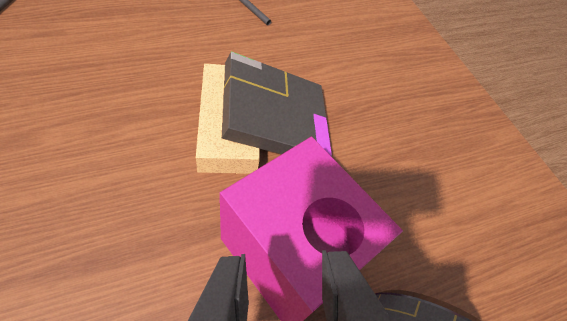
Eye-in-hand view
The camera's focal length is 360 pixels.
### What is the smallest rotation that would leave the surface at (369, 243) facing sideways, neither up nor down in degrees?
90

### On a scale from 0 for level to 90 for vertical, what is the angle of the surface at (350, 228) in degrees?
90

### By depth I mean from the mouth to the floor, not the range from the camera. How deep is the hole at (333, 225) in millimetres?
23

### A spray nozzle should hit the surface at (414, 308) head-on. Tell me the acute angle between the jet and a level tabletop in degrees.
53

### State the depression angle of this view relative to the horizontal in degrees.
57

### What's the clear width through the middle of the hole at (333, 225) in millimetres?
28

